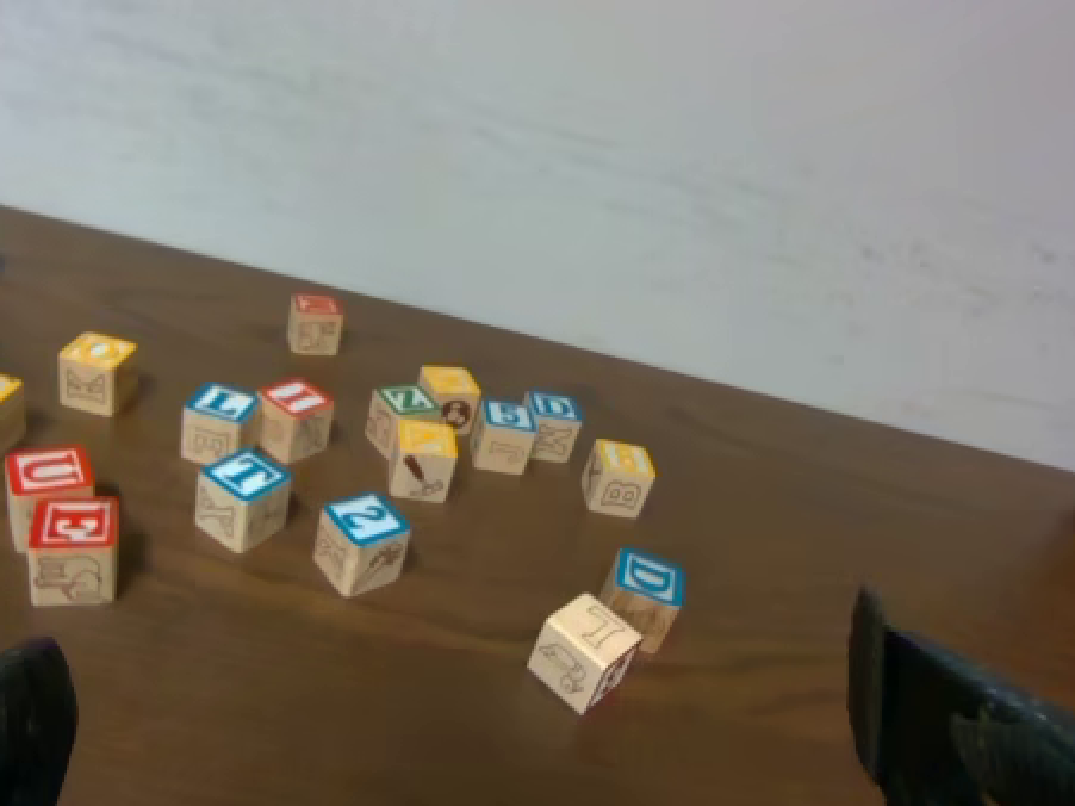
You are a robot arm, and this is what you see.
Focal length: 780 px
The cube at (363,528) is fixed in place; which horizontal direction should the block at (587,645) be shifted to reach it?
Left
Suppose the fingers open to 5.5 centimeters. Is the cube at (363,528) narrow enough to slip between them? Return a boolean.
True
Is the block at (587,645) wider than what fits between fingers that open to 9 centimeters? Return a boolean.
False
